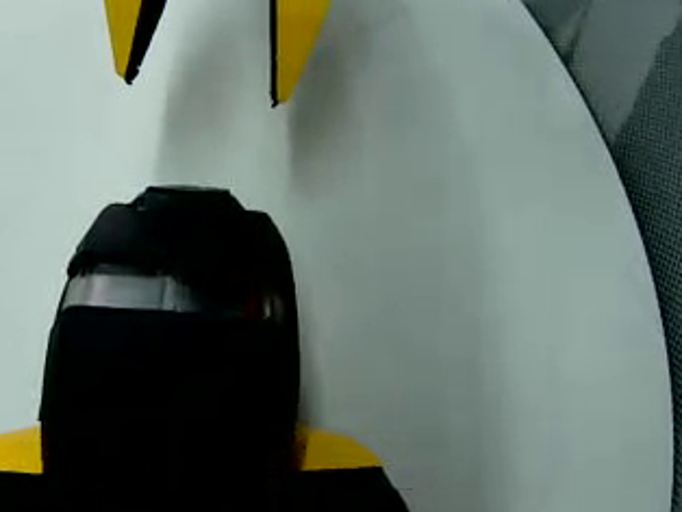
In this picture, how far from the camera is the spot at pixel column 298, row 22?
14.2 cm
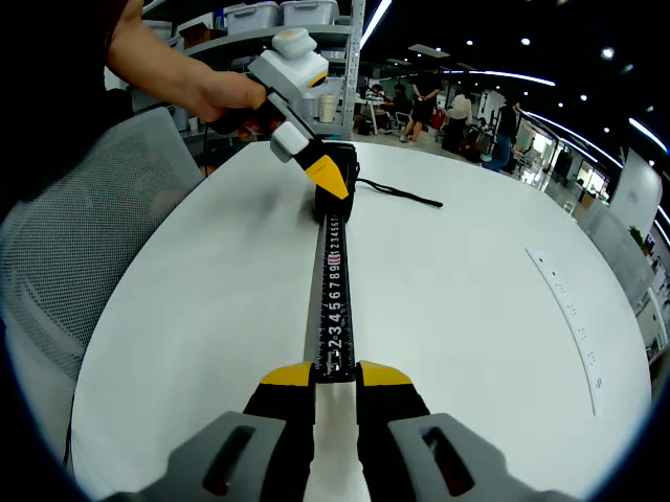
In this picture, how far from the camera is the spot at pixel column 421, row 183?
40.0 cm
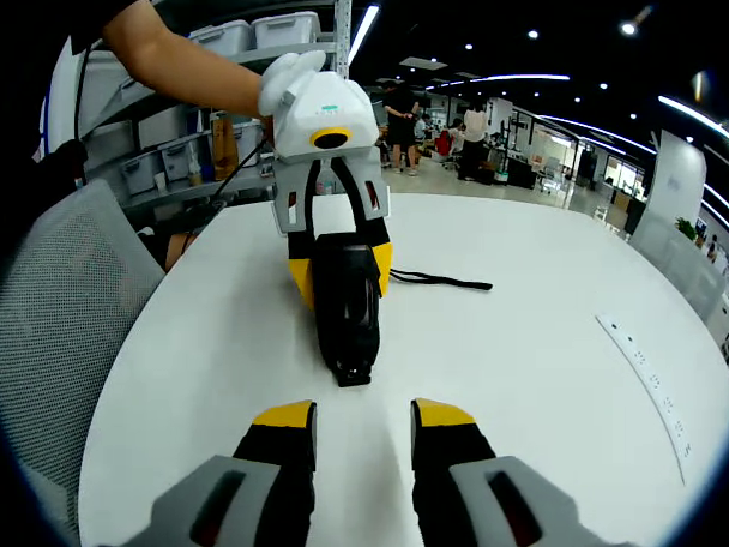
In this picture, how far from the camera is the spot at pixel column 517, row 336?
21.3 cm
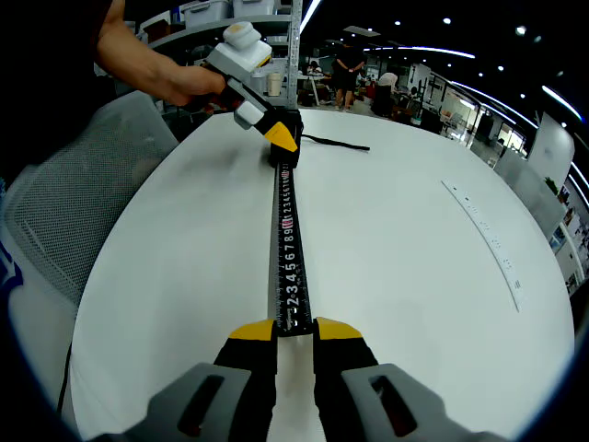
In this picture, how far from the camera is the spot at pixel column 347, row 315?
14.9 cm
